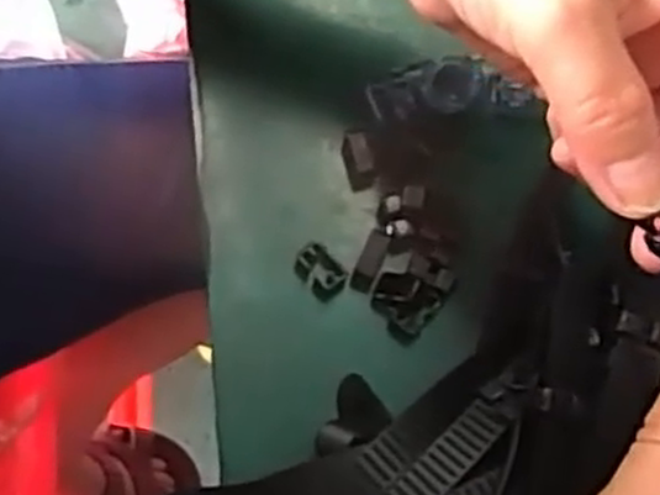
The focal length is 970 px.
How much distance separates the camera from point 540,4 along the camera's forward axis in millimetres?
234

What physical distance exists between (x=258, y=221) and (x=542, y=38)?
123 millimetres

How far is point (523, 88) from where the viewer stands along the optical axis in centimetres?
33.6

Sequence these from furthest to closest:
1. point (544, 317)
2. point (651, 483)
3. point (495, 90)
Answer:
point (495, 90) → point (544, 317) → point (651, 483)

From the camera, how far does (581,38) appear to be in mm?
233

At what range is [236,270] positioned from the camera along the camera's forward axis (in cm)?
31.8

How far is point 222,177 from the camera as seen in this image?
32.8 cm

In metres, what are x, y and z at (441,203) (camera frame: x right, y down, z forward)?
(0.037, -0.015, 0.322)

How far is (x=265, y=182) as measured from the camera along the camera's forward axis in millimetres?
329

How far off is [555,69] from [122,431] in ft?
2.196

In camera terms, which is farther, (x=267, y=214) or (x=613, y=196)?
(x=267, y=214)

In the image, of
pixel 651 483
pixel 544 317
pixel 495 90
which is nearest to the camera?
pixel 651 483

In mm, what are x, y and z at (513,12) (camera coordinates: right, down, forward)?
(45, -57, 239)

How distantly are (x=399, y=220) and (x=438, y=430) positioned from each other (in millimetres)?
70

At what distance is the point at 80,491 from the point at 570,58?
617mm

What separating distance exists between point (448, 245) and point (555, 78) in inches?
3.54

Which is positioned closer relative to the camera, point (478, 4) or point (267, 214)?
point (478, 4)

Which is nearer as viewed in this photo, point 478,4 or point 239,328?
point 478,4

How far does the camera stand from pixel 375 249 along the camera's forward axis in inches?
12.42

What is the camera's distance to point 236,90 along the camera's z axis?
1.127 ft

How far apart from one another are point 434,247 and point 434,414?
5.6cm

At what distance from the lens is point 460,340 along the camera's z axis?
31.8 centimetres

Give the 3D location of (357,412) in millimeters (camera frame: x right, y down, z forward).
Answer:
(8, 52, 301)
